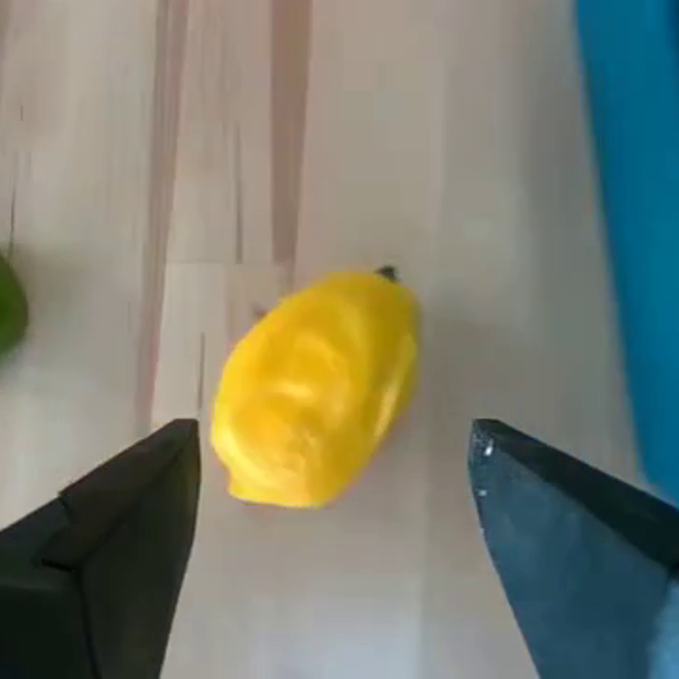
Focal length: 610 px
Q: Could you tell me the width of the yellow toy lemon? [inches]
A: 1.7 inches
Q: What is the longest dimension of the yellow toy lemon? [inches]
A: 2.7 inches
